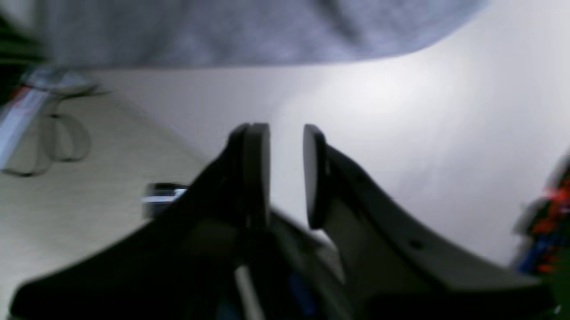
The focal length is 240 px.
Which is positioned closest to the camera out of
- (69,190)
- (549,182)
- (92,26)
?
(92,26)

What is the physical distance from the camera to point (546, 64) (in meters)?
0.317

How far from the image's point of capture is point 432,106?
24.9cm

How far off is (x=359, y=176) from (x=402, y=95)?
0.183m

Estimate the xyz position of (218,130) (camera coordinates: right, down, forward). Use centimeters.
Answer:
(-4.9, -2.2, 17.8)

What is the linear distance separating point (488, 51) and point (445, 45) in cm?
7.2

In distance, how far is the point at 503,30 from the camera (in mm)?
257

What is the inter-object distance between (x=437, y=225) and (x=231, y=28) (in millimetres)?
340

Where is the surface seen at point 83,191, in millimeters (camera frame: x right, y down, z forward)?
(-653, 101, 781)

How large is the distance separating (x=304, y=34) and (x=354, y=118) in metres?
0.083

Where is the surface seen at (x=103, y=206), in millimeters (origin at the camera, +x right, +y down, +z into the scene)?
(-614, 153, 816)

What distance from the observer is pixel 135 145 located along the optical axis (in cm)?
81.0

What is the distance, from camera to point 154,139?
0.829 meters

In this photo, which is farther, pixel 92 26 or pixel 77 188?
pixel 77 188

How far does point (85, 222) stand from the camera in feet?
2.642

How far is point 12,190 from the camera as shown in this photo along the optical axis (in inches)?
27.41

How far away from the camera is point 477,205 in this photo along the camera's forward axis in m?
0.355

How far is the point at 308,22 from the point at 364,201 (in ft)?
0.498

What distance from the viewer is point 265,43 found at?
169 millimetres

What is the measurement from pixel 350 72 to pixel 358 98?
0.92 inches

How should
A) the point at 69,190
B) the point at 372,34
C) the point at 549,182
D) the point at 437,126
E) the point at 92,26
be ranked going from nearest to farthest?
the point at 92,26, the point at 372,34, the point at 437,126, the point at 549,182, the point at 69,190

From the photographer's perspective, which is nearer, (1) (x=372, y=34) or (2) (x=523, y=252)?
(1) (x=372, y=34)
